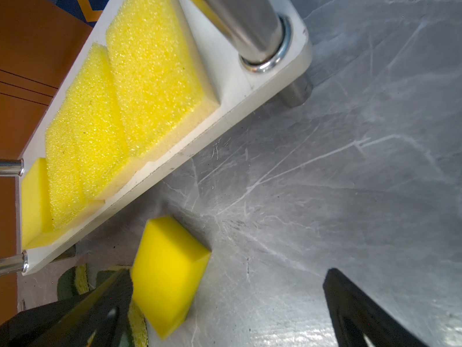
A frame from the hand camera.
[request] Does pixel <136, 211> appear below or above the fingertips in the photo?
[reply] Above.
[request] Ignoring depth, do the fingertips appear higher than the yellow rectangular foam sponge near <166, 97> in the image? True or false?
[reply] False.
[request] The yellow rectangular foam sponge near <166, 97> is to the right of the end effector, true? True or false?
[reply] false
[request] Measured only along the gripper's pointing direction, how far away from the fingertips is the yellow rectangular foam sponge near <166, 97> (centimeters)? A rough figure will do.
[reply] 6 cm.
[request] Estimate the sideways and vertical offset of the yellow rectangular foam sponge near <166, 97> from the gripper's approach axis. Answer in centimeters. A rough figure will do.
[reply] 4 cm left; 7 cm up.
